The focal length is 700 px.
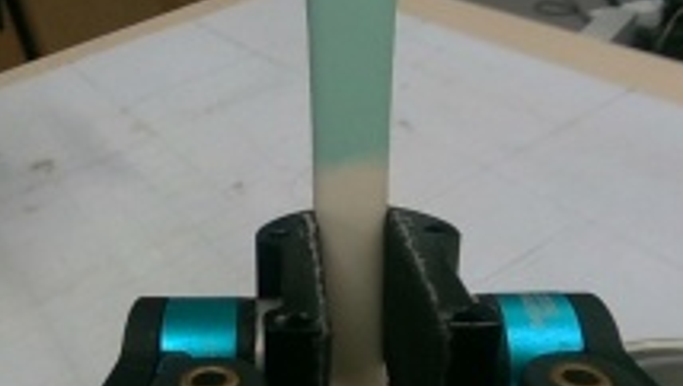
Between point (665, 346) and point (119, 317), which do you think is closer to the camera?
point (665, 346)

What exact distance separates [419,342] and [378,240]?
0.073ft

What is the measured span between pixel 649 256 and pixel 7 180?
1.322ft

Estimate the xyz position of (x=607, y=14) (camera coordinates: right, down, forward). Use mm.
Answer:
(736, -494, 2046)

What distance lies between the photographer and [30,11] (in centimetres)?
179.9

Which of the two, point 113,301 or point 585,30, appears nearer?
point 113,301

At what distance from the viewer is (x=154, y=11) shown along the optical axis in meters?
2.02

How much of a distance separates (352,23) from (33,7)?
6.408ft

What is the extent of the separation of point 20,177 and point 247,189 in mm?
174

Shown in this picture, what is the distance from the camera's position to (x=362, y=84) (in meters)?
0.09

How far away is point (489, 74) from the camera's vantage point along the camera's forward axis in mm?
518

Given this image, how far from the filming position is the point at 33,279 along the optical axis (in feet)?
1.22

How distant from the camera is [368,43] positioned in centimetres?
9.1

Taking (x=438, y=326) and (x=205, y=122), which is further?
(x=205, y=122)

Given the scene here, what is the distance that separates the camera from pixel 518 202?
1.257 feet

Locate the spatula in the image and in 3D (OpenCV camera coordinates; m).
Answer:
[355,52], at (0.002, -0.018, 0.091)

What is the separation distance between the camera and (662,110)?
44.7 cm

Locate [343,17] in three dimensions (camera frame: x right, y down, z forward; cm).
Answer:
(0.0, -2.2, 9.0)
